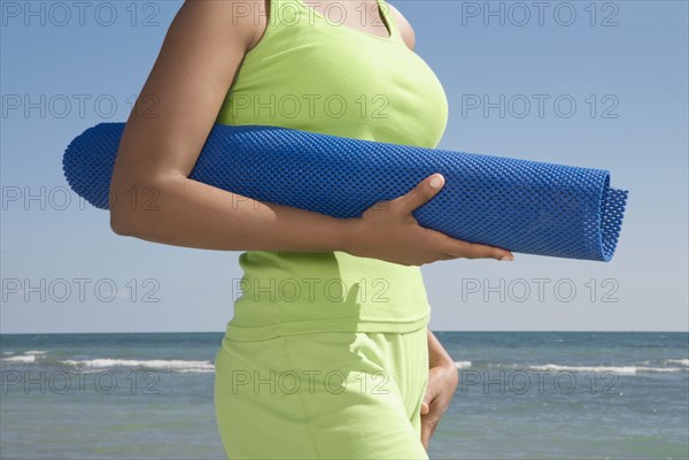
Q: What's the range from the camera to the rolled yoga mat near [389, 174]?
A: 1.47 m.
Q: distance the rolled yoga mat near [389, 174] and pixel [241, 199]
A: 0.16 m.
Q: Quick one: depth of pixel [339, 372]?
A: 1.47 m.
Q: Is pixel [322, 158] nearer than 0.78 m to the camera or not? Reply YES or NO.
A: NO.
Q: distance pixel [322, 158] and pixel [339, 372]
A: 0.23 m.
